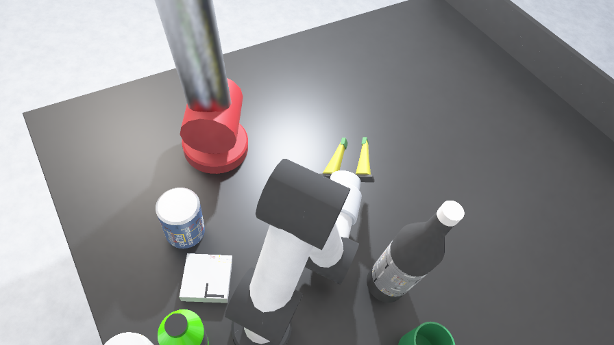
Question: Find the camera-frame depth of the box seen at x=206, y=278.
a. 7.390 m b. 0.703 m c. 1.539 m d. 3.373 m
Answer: b

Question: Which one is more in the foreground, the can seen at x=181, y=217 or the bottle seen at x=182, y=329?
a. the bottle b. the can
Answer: a

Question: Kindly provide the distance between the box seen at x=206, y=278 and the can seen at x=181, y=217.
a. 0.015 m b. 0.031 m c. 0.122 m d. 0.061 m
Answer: c

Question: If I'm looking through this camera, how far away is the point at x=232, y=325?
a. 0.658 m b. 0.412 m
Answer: a

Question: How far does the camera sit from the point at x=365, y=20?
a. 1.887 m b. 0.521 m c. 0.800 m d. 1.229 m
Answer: d

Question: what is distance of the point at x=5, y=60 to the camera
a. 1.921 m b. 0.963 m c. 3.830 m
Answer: a

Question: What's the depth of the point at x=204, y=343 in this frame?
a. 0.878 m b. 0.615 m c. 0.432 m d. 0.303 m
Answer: b

